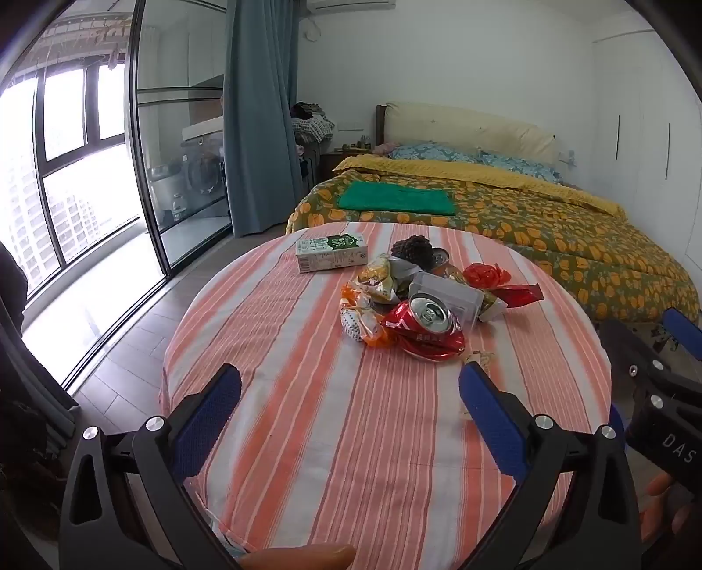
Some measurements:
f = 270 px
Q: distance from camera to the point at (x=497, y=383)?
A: 25 cm
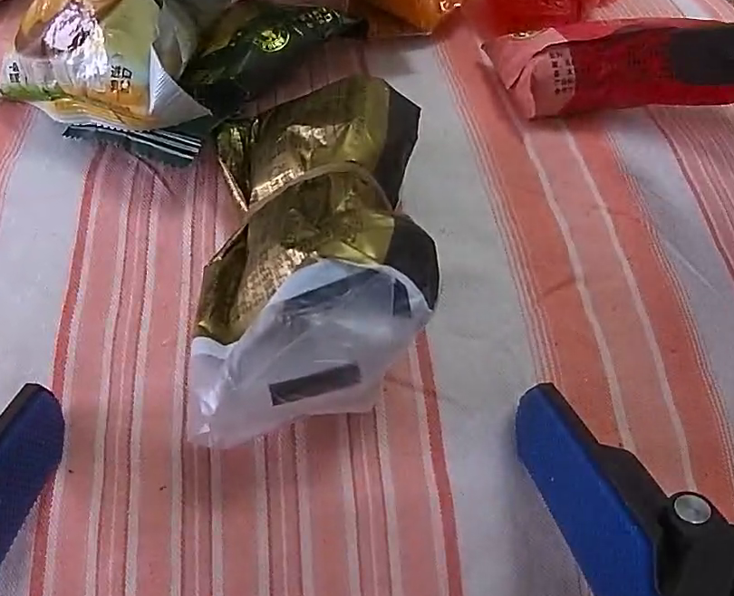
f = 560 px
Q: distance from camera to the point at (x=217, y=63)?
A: 14 cm
